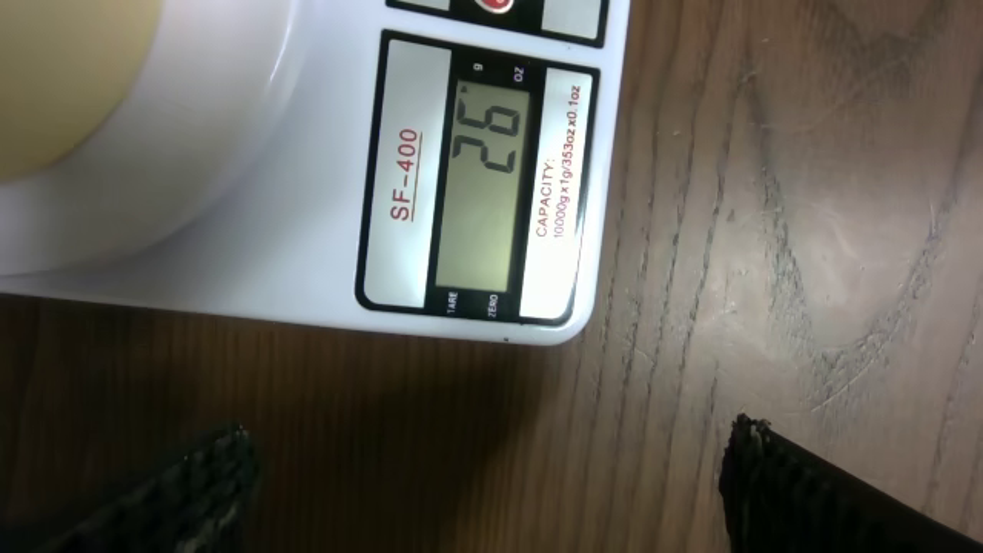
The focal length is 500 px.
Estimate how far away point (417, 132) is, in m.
0.124
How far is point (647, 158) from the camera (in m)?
0.149
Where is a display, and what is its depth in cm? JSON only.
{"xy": [489, 106], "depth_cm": 12.7}
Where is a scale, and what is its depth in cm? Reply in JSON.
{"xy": [404, 221], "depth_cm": 12.5}
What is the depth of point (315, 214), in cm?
12.1
